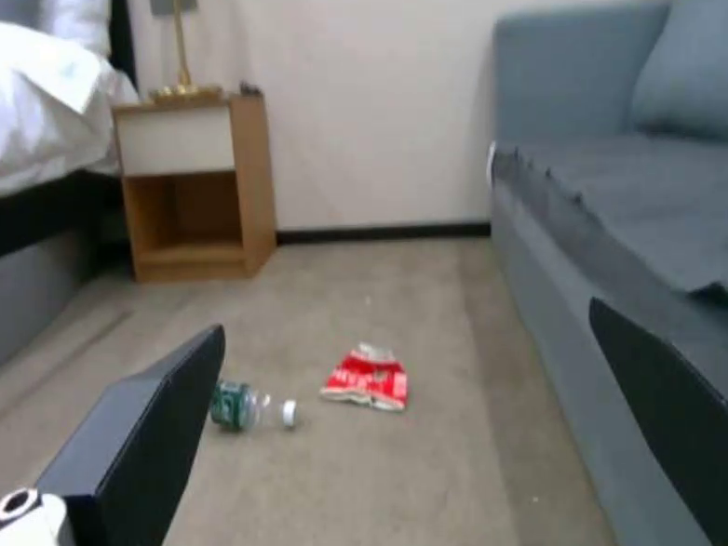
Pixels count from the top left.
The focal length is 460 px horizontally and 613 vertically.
the spot at x=185, y=25 z-depth (centimetres) = 166
range to the spot at x=572, y=200 (centimetres) = 64
the spot at x=370, y=129 z distance from camera (centimetres) = 166
